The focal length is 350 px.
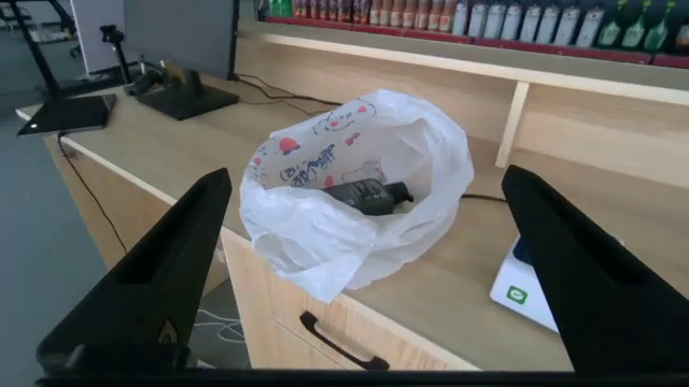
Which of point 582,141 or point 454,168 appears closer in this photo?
point 454,168

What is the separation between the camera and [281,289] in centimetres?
43.6

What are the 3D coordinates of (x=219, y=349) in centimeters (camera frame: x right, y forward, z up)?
(-46.6, 132.6, -58.8)

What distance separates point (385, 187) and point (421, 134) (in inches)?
3.63

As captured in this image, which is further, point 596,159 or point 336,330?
point 596,159

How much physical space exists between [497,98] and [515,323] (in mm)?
424

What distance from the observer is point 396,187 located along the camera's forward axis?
49.0 centimetres

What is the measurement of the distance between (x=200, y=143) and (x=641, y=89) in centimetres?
71.5

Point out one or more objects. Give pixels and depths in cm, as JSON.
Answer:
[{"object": "bag", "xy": [312, 237], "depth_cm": 35.5}, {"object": "scanner", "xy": [526, 285], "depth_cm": 31.9}]

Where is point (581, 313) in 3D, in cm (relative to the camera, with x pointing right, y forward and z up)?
(5.6, 8.3, -2.8)

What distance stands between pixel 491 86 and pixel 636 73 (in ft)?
0.67

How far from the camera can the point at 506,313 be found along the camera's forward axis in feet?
1.14

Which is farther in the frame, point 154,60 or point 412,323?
point 154,60

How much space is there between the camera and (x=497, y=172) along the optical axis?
57.7 centimetres

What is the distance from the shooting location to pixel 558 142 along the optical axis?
601mm

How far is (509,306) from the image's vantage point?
338 millimetres

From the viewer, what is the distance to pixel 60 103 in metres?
0.88

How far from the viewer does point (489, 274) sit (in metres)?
0.39
